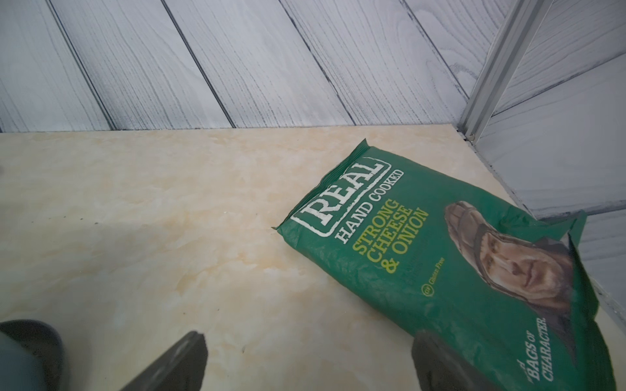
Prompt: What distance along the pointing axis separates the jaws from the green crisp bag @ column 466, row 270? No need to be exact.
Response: about 7 centimetres

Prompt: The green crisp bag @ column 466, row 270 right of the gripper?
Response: yes

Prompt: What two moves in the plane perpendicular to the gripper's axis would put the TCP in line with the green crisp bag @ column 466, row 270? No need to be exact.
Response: 12 centimetres right and 4 centimetres down

